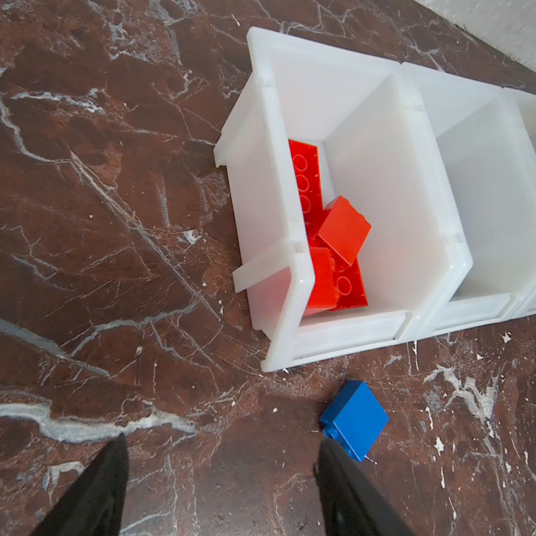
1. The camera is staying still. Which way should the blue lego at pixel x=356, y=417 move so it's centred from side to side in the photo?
left
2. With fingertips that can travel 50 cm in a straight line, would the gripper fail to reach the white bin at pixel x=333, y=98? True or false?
false
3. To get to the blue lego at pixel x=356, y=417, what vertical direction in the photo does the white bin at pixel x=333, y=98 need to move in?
down
